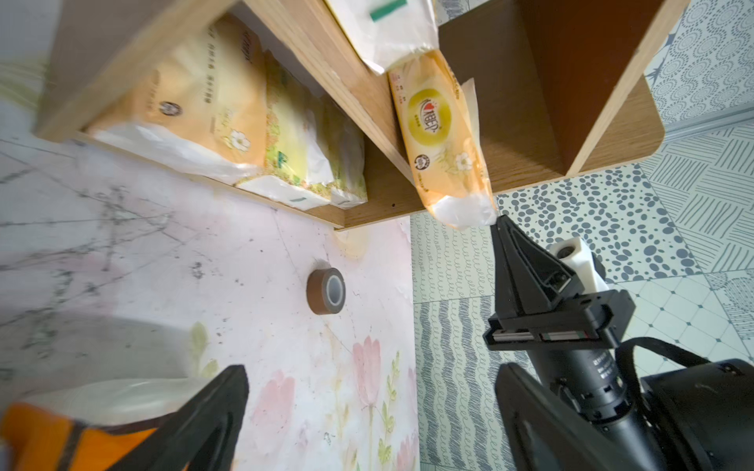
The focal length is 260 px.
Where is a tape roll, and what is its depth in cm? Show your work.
Position in the image: (326, 285)
Endpoints: (306, 292), (344, 289)
Apparent span = √((344 - 306)² + (292 - 289)²) = 38 px
Real span ≈ 5.4 cm
Depth = focal length · real span / apparent span = 260 · 5.4 / 38 = 36.9 cm
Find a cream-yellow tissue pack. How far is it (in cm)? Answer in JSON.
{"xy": [436, 105], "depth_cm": 19.1}
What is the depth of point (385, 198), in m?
0.396
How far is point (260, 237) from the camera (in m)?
0.292
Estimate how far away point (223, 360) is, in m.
0.230
